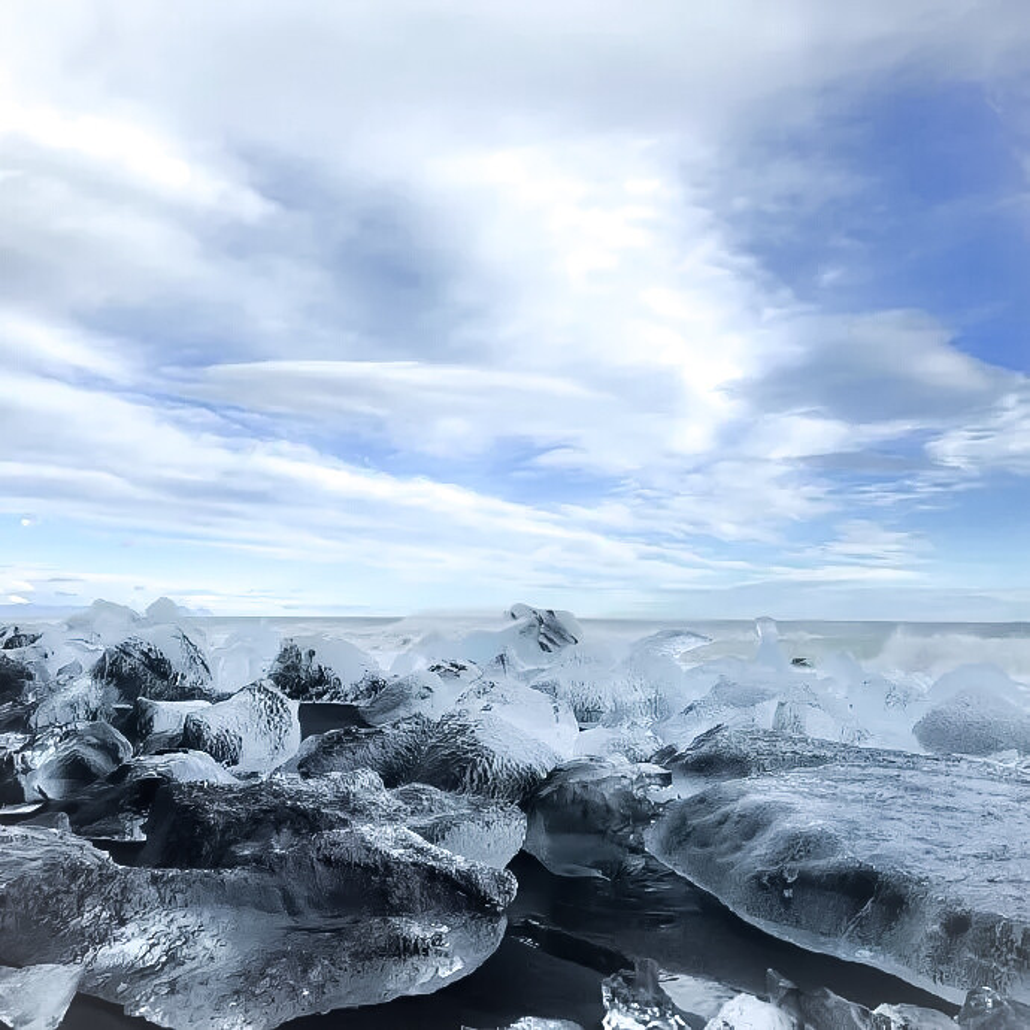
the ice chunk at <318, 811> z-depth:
4.1 m
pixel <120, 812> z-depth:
4.7 m
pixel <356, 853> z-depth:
3.8 m
